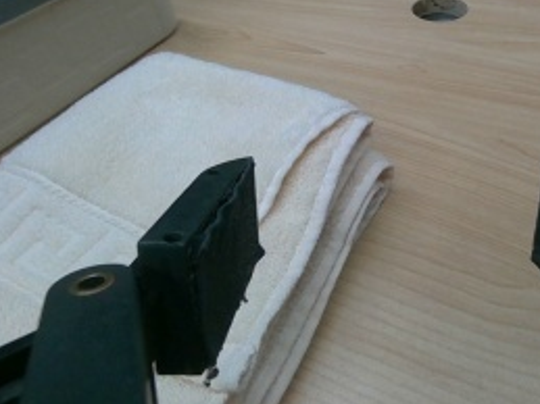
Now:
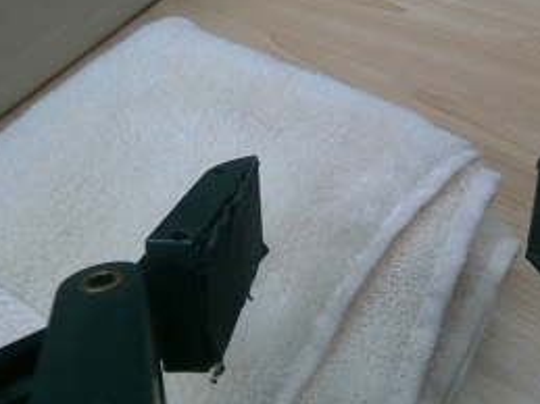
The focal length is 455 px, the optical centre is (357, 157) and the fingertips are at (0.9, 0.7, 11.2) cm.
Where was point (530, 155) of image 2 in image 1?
[407, 129]
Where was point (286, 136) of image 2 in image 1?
[244, 105]
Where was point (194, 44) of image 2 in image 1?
[184, 61]
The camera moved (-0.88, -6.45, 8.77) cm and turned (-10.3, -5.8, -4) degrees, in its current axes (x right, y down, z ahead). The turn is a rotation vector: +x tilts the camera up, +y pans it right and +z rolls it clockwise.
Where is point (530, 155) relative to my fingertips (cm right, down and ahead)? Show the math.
Match in image 1: (407, 129)
Lens distortion: small
With the camera's turn undone = (407, 129) rotated by (10.3, 5.8, 4) degrees = (461, 49)
Parallax in y = 49 - 155 = -106 px
Pixels from centre = 49 - 157 = -108 px
Depth = (focal length * move down - pixels from centre * move ahead) / parallax = (455 * (-6.45) - (-108) * 8.77) / (-106) = (-2934.75 - (-947.16)) / (-106) = -1987.59 / (-106) = 18.8 cm
Right of the camera = (x - centre x) * depth / focal length = (530 - 357) * 18.8 / 455 = 7.1 cm
Down from the camera = (y - centre y) * depth / focal length = (155 - 157) * 18.8 / 455 = -0.1 cm
Offset = (right, down, depth) - fingertips = (7.1, -0.1, 18.8) - (0.9, 0.7, 11.2) = (6.2, -0.8, 7.6) cm
If I closed now, would that point be between the fingertips? no
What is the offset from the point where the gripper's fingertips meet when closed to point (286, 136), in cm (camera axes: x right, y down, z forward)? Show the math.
Match in image 1: (244, 105)
Lens distortion: small
With the camera's turn undone = (244, 105) rotated by (10.3, 5.8, 4) degrees = (295, 15)
Parallax in y = 15 - 136 = -121 px
Pixels from centre = 15 - 157 = -142 px
Depth = (focal length * move down - pixels from centre * move ahead) / parallax = (455 * (-6.45) - (-142) * 8.77) / (-121) = (-2934.75 - (-1245.34)) / (-121) = -1689.41 / (-121) = 14.0 cm
Right of the camera = (x - centre x) * depth / focal length = (286 - 357) * 14.0 / 455 = -2.2 cm
Down from the camera = (y - centre y) * depth / focal length = (136 - 157) * 14.0 / 455 = -0.6 cm
Offset = (right, down, depth) - fingertips = (-2.2, -0.6, 14.0) - (0.9, 0.7, 11.2) = (-3.1, -1.3, 2.8) cm
If I closed now, would that point be between the fingertips? no
